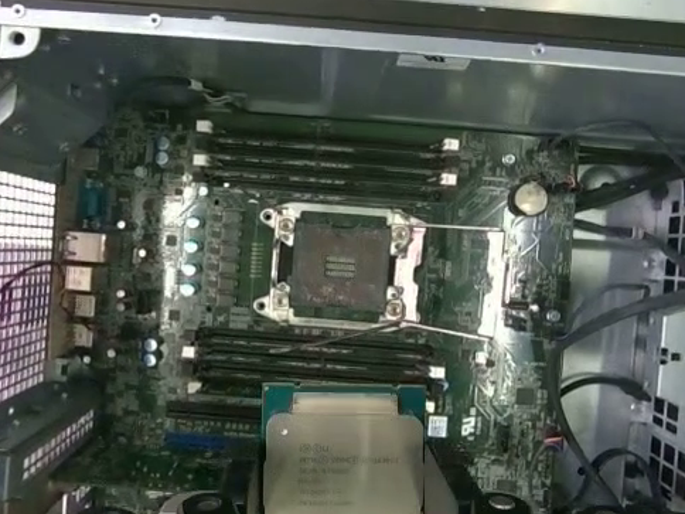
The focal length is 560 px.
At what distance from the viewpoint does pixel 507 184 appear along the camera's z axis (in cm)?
35.9

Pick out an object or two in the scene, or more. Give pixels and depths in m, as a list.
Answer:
- open socket (336, 265): 0.352 m
- cpu (340, 483): 0.149 m

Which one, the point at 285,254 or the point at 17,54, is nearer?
the point at 17,54

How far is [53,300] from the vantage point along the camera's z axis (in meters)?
0.312

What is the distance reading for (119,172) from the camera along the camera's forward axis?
1.142 ft

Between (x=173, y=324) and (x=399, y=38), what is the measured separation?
23.1 cm

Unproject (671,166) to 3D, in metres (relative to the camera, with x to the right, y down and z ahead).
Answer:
(0.209, -0.058, 0.364)

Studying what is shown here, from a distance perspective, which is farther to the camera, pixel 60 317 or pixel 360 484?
pixel 60 317

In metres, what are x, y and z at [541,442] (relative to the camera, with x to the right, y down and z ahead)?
(0.126, 0.117, 0.363)

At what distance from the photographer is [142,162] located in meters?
0.348

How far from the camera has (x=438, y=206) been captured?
357 millimetres

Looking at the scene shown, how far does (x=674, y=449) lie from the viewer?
34.9 cm

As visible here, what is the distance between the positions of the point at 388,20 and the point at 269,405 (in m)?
0.140

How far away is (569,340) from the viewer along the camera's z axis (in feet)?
1.087

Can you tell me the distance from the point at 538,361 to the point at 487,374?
0.109 ft

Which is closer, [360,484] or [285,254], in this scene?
[360,484]

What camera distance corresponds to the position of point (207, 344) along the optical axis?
34.7 centimetres

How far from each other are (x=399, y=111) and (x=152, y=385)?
230mm
